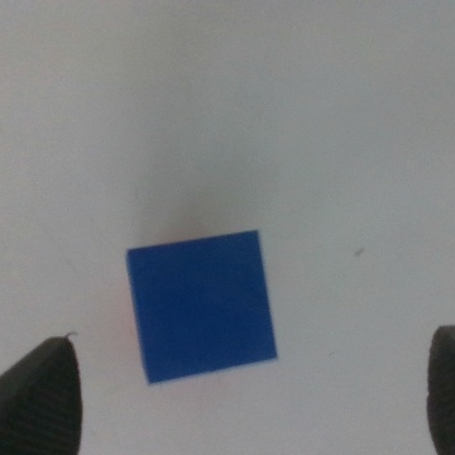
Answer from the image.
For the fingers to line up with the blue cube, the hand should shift 0.015 m to the left.
